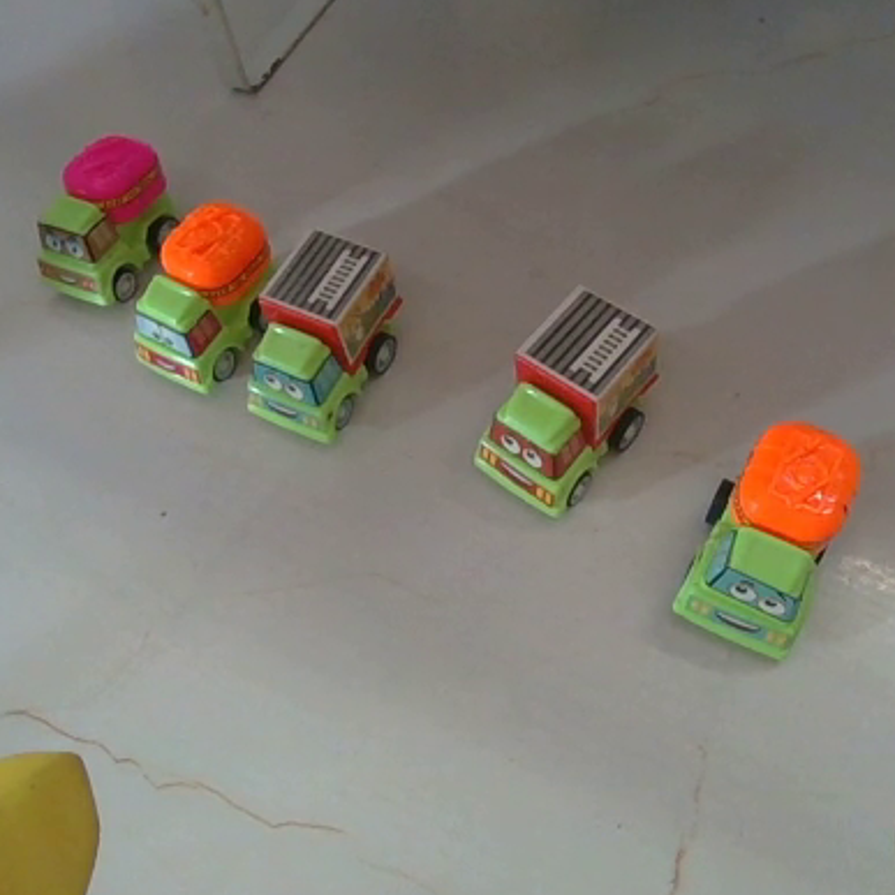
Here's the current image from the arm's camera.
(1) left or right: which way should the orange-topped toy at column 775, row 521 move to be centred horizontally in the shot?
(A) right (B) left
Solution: B
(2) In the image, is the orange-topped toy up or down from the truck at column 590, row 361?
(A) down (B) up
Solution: A
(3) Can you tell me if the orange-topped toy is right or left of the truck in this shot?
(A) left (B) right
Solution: B
